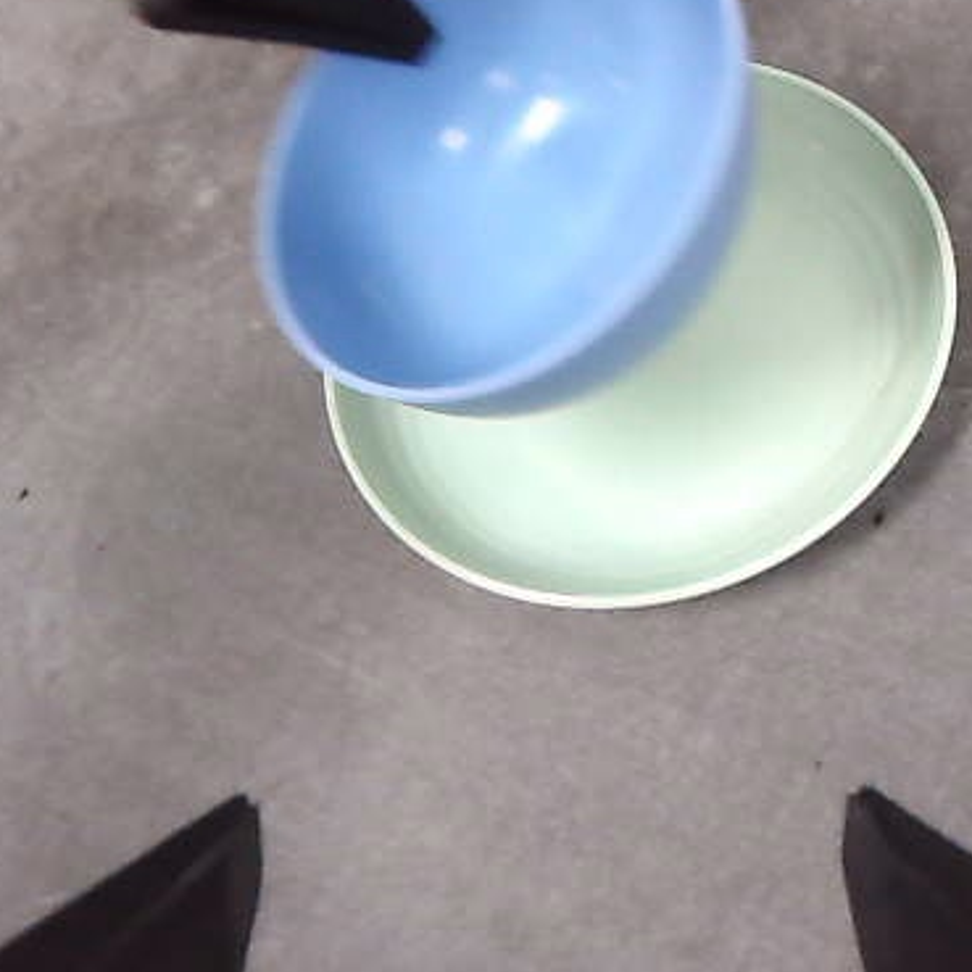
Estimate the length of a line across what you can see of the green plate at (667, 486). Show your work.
Physical size: about 18.7 cm
Opposite edges: (432, 563), (932, 197)
Size in pixels = sqrt((932 - 432)^2 + (563 - 197)^2) = 620 px
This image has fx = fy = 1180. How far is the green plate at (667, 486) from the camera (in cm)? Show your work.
Depth = focal length * physical size / size in pixels = 1180 * 18.7 / 620 = 35.6 cm
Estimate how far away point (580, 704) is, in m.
0.355
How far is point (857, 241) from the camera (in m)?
0.383
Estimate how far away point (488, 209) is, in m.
0.349
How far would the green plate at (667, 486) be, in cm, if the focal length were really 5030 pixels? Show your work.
Depth = focal length * physical size / size in pixels = 5030 * 18.7 / 620 = 151.7 cm
